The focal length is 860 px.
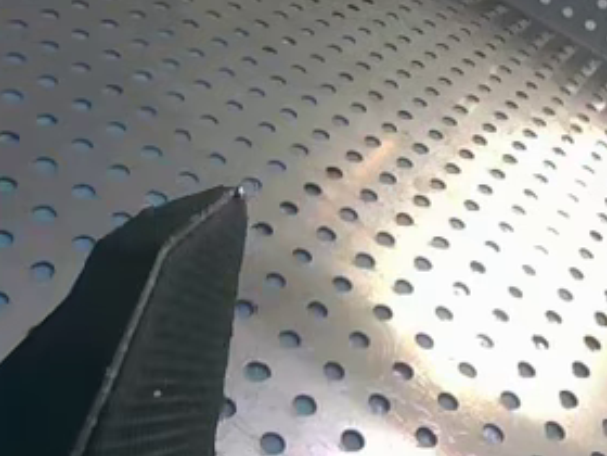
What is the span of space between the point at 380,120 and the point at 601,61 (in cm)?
18.4

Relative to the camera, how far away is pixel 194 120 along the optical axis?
0.289m

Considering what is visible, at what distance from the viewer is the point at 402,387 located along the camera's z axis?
0.781 feet

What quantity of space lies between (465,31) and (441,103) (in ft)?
0.267

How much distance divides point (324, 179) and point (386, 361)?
2.98 inches

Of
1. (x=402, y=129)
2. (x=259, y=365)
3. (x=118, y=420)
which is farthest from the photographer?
(x=402, y=129)

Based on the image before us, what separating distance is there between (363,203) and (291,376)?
0.268ft

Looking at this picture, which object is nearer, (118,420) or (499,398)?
(118,420)

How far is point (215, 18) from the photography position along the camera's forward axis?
0.345m

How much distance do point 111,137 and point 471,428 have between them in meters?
0.138

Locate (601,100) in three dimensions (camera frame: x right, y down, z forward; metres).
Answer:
(0.150, -0.063, 0.412)

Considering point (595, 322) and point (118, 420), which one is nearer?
point (118, 420)

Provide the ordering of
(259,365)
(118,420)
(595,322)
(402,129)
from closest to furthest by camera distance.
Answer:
(118,420) → (259,365) → (595,322) → (402,129)

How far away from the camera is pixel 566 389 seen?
256mm

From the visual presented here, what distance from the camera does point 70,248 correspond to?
23.4 centimetres

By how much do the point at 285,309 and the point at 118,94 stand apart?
0.324 ft

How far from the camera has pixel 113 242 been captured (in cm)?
8.6

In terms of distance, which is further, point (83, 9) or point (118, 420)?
point (83, 9)

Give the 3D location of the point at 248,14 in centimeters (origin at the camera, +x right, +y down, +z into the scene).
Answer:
(-2.3, -9.0, 35.4)

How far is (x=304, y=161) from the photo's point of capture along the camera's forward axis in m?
0.295

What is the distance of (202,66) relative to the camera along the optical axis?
0.314 m

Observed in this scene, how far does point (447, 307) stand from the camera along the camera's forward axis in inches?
10.48

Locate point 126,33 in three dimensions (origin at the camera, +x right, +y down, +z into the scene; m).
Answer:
(-0.064, -0.071, 0.312)
